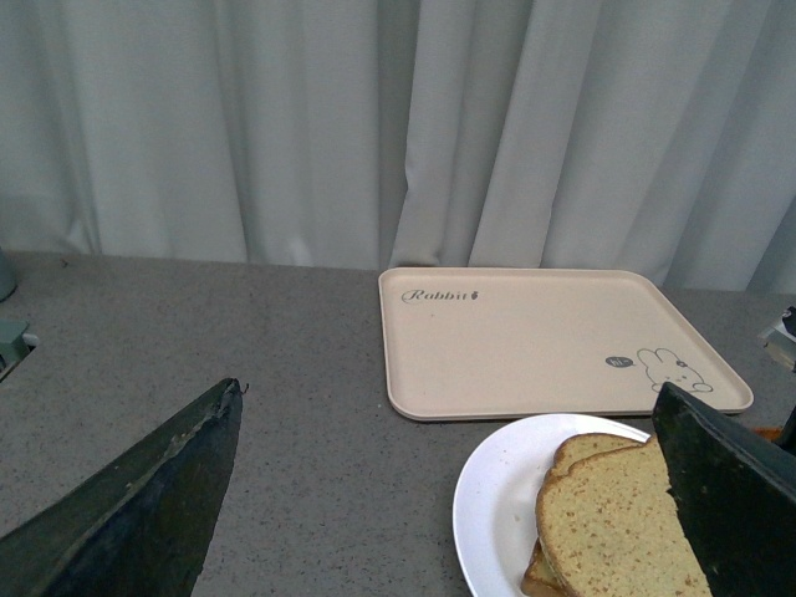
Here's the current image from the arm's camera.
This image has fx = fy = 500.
Distance of the plate @ 498,499 from the gripper fingertips (mm)? -> about 310 millimetres
